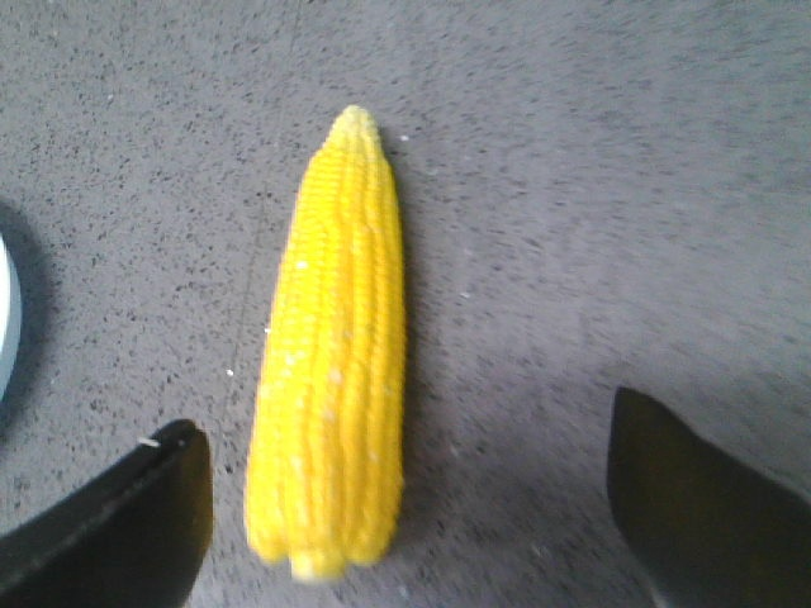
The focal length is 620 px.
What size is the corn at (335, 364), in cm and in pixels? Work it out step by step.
Real size: about 18.7 cm
Endpoints: (314, 579), (361, 109)
Size in pixels = sqrt((361 - 314)^2 + (579 - 109)^2) = 472 px
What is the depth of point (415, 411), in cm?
24.3
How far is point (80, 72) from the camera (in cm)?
34.4
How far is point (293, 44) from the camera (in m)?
0.335
